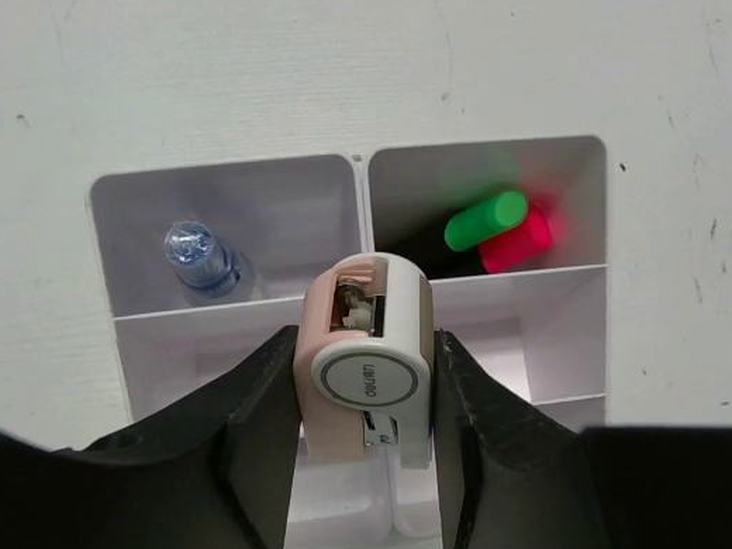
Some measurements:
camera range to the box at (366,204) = 20.4 cm.
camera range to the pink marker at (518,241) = 25.9 cm.
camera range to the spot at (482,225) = 24.0 cm.
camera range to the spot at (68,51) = 36.0 cm.
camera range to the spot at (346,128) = 35.4 cm.
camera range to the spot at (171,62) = 36.1 cm.
